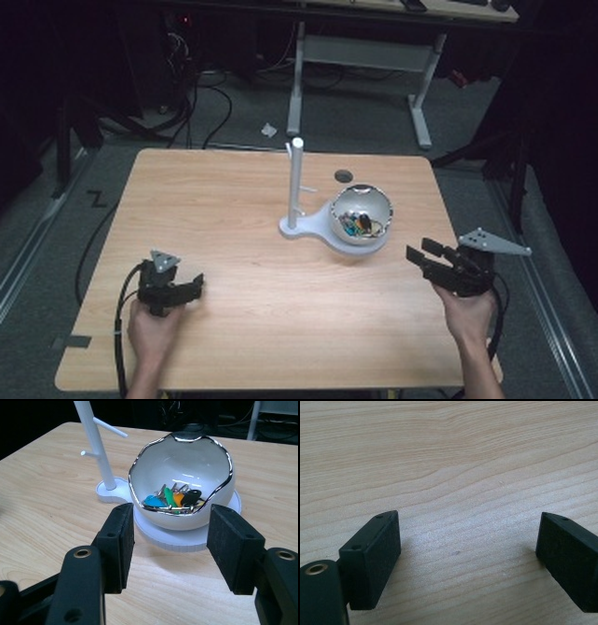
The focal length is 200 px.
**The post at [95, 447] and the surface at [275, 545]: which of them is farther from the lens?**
post at [95, 447]

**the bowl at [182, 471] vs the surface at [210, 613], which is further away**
bowl at [182, 471]

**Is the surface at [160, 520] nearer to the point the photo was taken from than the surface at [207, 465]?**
yep

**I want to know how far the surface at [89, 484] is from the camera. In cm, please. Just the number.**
42.2

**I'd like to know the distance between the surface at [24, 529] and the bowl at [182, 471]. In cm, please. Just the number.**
29.0

